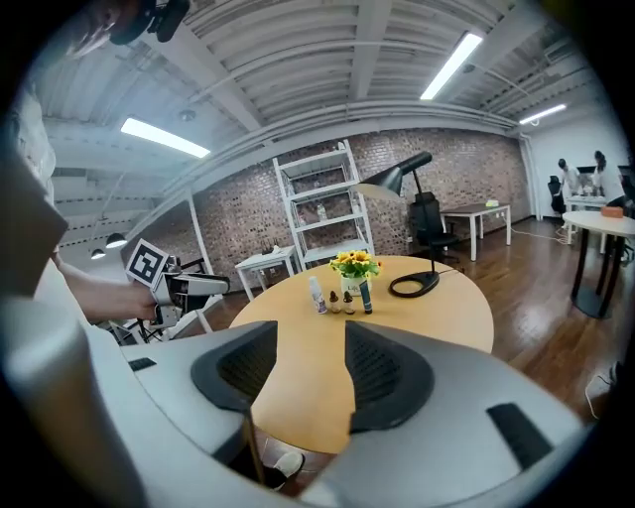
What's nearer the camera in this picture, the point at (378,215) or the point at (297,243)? It's the point at (297,243).
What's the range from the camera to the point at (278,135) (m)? It's roughly 2.05 m from the lens.
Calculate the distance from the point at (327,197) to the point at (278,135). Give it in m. The distance is about 1.33 m.
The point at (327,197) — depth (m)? The camera is 2.45 m from the point at (327,197).
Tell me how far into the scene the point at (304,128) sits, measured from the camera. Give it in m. Roughly 2.01 m from the viewpoint.
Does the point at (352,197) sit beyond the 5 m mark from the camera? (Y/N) N
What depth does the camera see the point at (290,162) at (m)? About 2.40 m from the camera.
